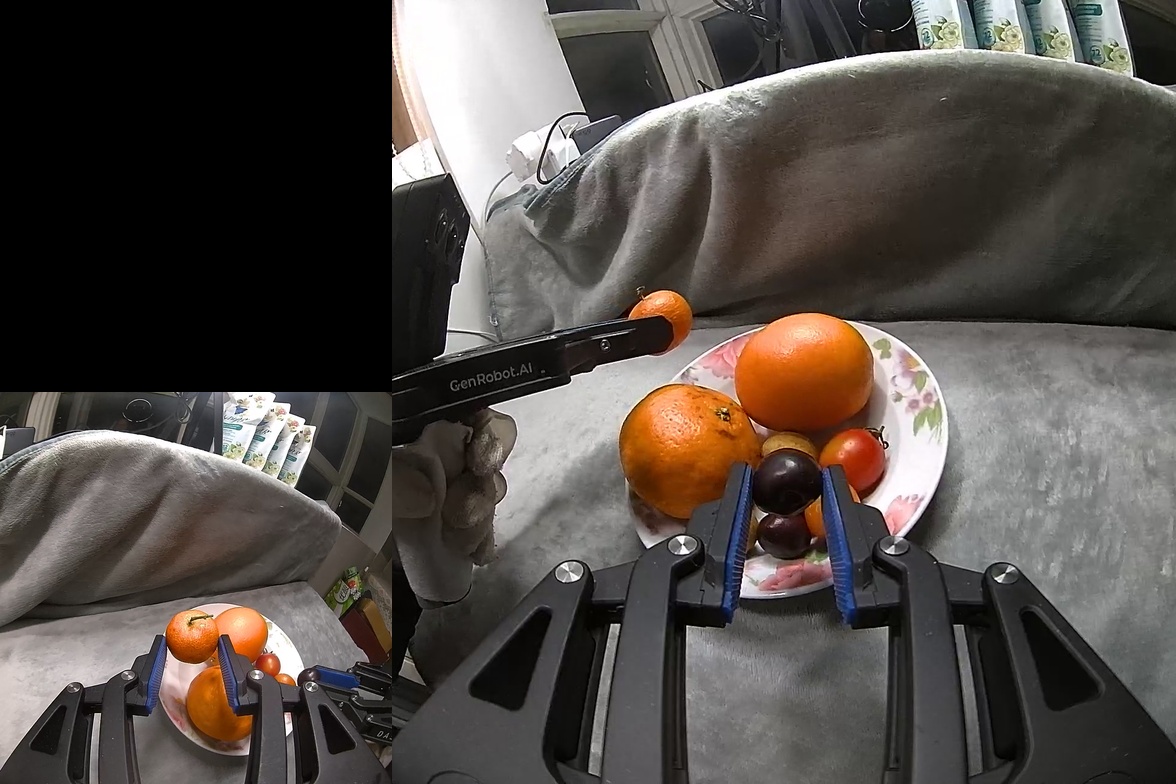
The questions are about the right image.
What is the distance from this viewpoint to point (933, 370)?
22.7cm

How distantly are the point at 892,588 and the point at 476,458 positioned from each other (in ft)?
0.571

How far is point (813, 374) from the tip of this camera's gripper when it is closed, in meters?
0.064

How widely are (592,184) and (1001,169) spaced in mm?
319

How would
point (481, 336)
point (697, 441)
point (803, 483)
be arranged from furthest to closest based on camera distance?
point (481, 336) → point (697, 441) → point (803, 483)

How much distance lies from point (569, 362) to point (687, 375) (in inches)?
4.83

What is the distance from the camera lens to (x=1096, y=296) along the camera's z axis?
191 millimetres

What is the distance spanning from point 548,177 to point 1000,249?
0.434m

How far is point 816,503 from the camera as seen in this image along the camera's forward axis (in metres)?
0.145

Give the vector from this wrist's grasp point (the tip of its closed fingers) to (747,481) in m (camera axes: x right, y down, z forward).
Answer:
(-0.012, -0.005, -0.020)

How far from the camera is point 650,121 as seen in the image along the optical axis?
8.59 inches

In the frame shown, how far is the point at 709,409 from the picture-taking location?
174 mm

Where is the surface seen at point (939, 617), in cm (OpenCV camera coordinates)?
(2.8, 4.2, 5.5)

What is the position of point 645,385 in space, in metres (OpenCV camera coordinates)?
(-0.117, -0.005, 0.301)

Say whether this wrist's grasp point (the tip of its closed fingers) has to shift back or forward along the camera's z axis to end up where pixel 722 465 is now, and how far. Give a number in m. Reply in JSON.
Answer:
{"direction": "forward", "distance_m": 0.034}

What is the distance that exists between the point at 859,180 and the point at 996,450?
179 mm

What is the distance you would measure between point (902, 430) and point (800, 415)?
0.053 metres

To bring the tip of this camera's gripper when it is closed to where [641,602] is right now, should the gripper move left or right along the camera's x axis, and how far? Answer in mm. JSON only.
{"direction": "left", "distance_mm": 28}

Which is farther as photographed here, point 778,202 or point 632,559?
point 778,202

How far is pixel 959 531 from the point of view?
0.153 metres

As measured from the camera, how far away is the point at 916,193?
0.197 metres

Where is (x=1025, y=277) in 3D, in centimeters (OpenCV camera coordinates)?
(16.8, -7.8, 21.0)

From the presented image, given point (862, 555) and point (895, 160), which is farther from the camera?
point (895, 160)

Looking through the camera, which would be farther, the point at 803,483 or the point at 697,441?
the point at 697,441

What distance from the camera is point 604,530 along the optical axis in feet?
0.684

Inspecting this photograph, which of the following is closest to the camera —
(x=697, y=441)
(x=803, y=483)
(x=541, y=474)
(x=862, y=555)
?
(x=862, y=555)

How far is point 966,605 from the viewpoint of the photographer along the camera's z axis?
6.4 centimetres
